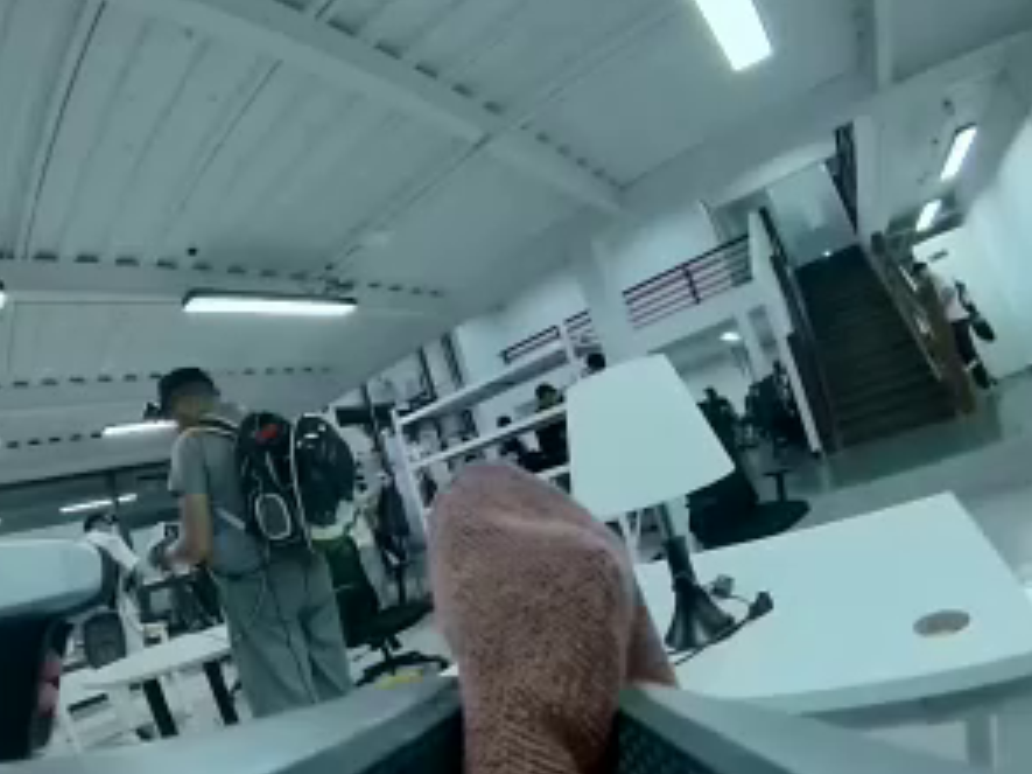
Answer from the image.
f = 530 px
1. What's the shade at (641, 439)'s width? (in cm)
Around 17.1 centimeters, I'd say.
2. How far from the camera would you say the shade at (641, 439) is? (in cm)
Somewhere near 62.6 centimeters.
